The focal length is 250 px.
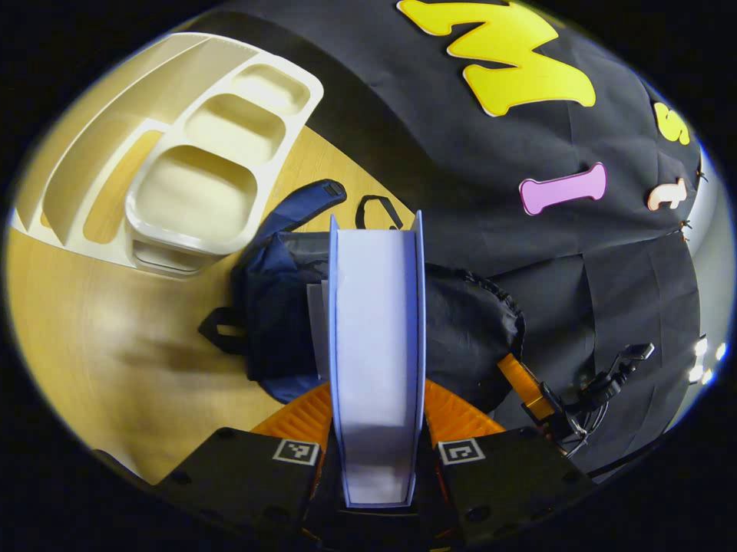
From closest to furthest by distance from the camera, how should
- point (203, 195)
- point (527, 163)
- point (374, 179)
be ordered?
point (203, 195)
point (527, 163)
point (374, 179)

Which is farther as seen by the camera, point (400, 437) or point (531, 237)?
point (531, 237)

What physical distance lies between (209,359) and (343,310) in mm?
236

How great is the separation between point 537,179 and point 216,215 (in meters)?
0.645

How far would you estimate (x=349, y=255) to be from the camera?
0.344 ft

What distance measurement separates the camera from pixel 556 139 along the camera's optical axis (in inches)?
12.75

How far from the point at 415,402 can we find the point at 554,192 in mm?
681

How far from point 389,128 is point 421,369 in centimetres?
49.4

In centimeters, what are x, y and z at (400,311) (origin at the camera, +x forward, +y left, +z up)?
(10.1, -1.3, -1.7)

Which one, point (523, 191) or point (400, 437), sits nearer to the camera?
point (400, 437)

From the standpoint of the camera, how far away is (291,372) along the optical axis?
299 millimetres

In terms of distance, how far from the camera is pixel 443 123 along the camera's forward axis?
38.4 centimetres

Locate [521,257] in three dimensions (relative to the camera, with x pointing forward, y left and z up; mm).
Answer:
(807, -593, 82)

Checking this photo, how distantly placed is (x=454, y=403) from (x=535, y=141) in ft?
1.866

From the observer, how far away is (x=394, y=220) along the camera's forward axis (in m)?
0.630

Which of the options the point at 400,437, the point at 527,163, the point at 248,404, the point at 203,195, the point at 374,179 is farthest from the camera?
the point at 374,179

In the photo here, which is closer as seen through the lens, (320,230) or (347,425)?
(347,425)

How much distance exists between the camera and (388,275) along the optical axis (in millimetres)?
103

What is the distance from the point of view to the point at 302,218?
376 millimetres

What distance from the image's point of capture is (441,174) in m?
0.528

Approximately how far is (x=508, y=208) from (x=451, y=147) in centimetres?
30.7

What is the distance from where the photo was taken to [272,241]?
0.298 meters

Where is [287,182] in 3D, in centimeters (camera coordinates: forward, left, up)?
(37.2, 14.0, 18.1)
